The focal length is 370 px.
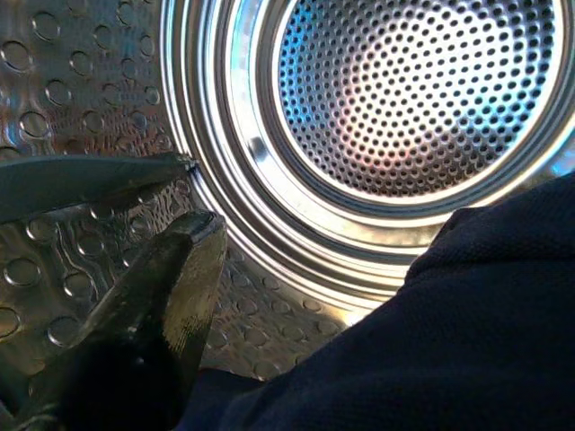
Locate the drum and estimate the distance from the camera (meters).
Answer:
(414, 100), 0.452 meters

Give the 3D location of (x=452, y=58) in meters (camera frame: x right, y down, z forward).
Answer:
(0.193, -0.180, 0.423)

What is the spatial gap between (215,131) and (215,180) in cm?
7.0

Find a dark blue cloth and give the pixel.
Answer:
(467,332)

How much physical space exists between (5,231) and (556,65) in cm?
53.8

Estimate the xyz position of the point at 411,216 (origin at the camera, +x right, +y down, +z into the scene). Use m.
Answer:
(0.157, 0.006, 0.460)

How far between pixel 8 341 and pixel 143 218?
185 mm

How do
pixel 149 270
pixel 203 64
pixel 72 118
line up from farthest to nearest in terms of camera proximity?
pixel 203 64, pixel 72 118, pixel 149 270

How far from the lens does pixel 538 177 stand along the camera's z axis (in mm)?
393

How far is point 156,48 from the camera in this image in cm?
45.1

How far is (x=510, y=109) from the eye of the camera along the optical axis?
0.412m

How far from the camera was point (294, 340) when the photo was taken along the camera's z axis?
39.4cm

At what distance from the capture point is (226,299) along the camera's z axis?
0.426 metres

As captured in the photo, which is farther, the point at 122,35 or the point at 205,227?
the point at 122,35

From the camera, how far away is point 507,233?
0.069 metres

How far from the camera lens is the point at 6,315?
0.811ft

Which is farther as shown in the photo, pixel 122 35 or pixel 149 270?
pixel 122 35

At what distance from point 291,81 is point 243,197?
0.179 metres

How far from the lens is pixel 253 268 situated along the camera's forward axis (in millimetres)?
472
